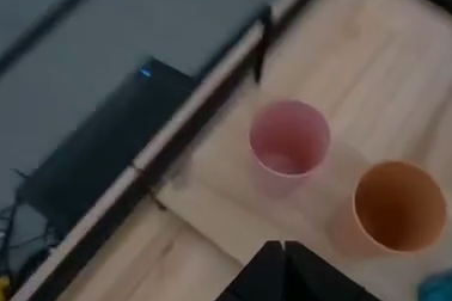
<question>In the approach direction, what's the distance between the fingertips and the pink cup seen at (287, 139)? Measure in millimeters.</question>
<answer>about 339 mm</answer>
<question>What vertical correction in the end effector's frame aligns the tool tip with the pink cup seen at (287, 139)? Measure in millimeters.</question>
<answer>down: 33 mm</answer>
